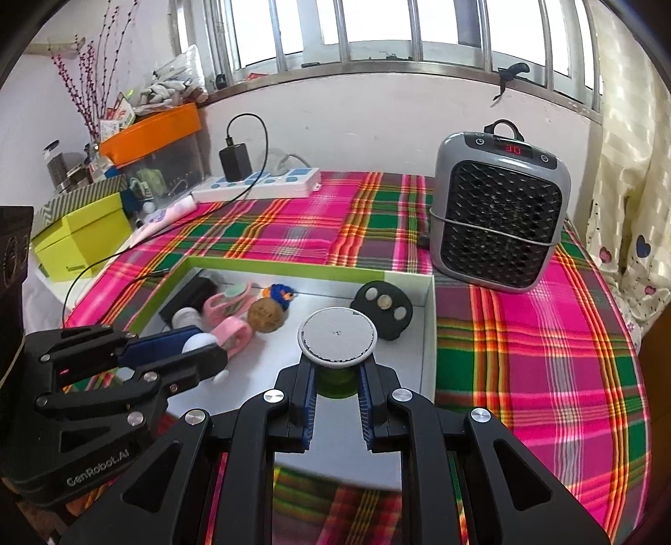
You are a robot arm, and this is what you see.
Input: Please report the distance between the lens and the spot at pixel (421,405). (in inches) Round it.
Output: 3 inches
Input: Please report the distance between the lens and the spot at pixel (466,99). (in inches) Round it.
Output: 13 inches
Input: Please report the distance between the lens and the spot at pixel (435,409). (in inches) Round it.
Output: 3 inches
